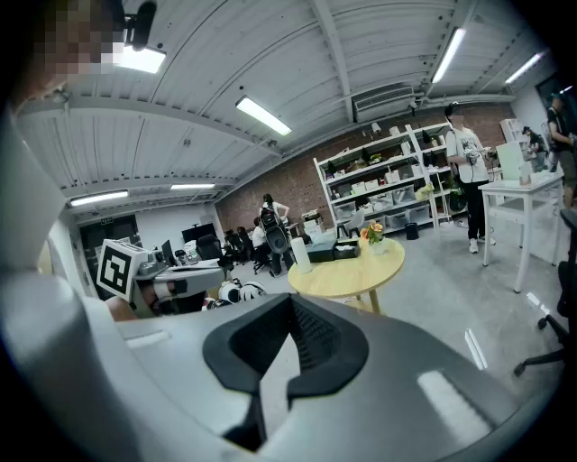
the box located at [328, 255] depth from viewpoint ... 2 feet
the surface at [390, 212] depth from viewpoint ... 8 feet
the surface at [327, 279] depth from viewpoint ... 2 feet
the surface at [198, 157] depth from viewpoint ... 8 feet
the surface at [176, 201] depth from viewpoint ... 13 feet
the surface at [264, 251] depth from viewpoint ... 11 feet
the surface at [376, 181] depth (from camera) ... 7 feet
